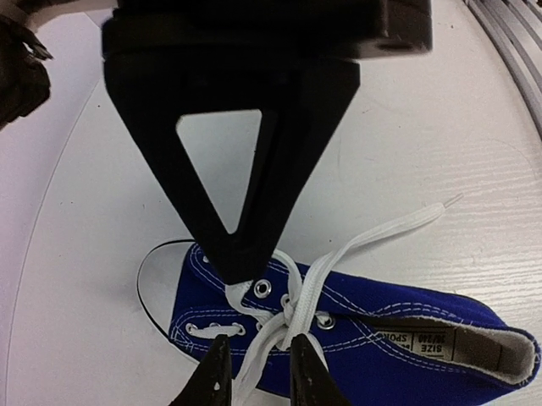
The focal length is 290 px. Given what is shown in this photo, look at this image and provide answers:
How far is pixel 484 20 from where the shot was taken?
20.1 centimetres

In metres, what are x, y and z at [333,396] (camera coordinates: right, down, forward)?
(0.017, 0.048, 0.057)

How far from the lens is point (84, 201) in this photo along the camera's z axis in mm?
360

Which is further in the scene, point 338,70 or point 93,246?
point 93,246

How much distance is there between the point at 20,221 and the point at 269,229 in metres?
0.59

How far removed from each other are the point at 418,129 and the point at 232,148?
0.17 m

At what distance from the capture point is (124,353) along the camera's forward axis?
224mm

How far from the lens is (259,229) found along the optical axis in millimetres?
94

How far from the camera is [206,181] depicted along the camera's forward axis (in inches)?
10.53

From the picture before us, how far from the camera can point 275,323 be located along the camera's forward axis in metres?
0.13

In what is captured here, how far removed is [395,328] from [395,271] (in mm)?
42

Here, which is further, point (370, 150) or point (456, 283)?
point (370, 150)

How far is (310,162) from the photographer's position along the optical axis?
84mm

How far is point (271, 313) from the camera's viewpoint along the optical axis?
135 mm

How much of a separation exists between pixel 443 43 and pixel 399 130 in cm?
12.4

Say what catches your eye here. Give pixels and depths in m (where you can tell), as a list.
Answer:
- shoe (364,313): 0.110 m
- lace (339,254)

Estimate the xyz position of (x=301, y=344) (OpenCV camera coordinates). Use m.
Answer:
(0.012, 0.046, 0.082)

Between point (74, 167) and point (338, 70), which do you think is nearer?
point (338, 70)
